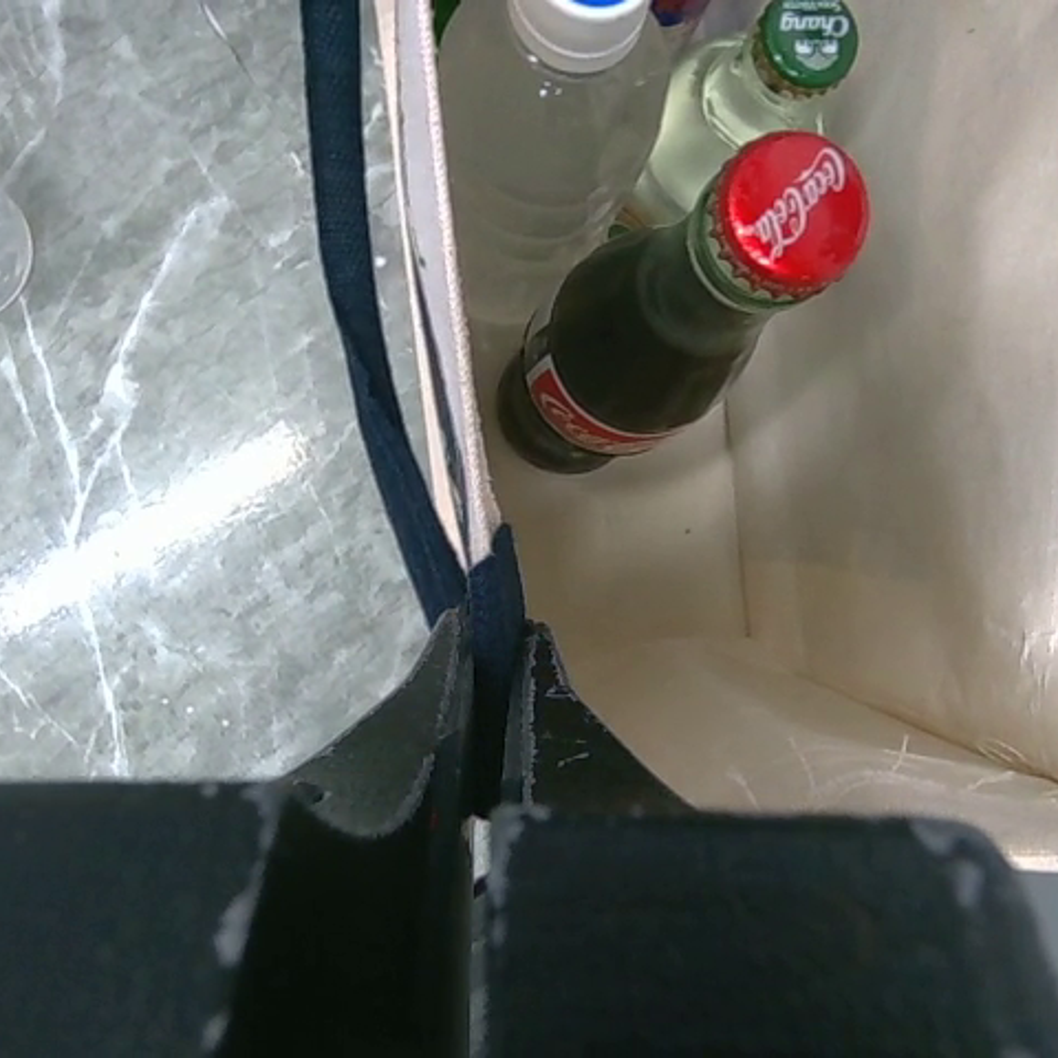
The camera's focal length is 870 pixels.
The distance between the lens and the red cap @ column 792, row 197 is 142 mm.
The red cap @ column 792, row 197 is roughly 26 mm across.
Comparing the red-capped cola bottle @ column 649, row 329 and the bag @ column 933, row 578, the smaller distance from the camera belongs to the red-capped cola bottle.
